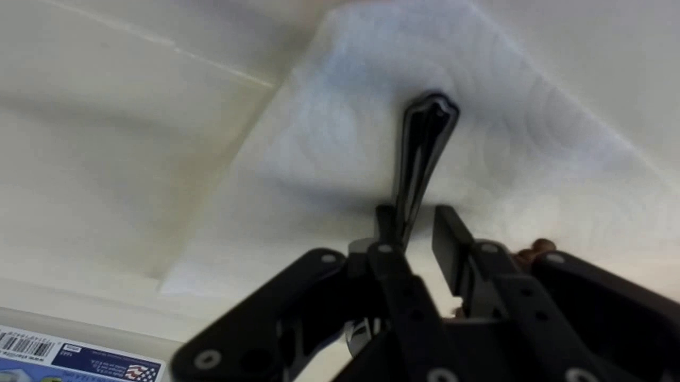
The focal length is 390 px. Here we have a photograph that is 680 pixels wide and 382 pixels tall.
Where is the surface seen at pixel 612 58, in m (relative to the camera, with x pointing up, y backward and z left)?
(0.043, -0.123, -0.085)

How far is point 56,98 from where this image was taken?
13.0 cm

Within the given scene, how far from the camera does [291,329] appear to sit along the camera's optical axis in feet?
0.321

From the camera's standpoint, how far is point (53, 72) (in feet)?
0.409

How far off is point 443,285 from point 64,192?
18.0cm

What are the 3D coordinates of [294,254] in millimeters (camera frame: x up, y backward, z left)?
(-29, -186, 23)

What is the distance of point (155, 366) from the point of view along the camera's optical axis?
0.731 feet

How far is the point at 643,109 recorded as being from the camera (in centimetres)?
13.6

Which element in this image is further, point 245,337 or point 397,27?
point 397,27

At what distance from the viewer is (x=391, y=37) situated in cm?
11.7

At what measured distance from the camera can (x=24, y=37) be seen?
118 millimetres

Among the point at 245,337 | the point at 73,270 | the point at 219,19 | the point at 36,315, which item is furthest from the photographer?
the point at 36,315

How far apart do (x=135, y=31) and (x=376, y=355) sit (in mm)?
113

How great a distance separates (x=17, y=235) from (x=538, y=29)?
224 mm

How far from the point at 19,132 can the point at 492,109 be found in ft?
0.548

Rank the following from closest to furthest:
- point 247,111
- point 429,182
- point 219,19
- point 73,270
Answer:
point 219,19, point 247,111, point 429,182, point 73,270

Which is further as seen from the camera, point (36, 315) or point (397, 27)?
point (36, 315)

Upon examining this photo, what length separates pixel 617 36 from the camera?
11.9 cm

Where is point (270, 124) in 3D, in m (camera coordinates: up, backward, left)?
(0.024, -0.137, 0.026)

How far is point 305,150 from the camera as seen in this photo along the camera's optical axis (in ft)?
0.474

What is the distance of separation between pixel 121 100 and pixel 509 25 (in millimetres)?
126

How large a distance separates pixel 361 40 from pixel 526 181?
0.089 m

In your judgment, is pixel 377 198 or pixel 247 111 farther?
pixel 377 198
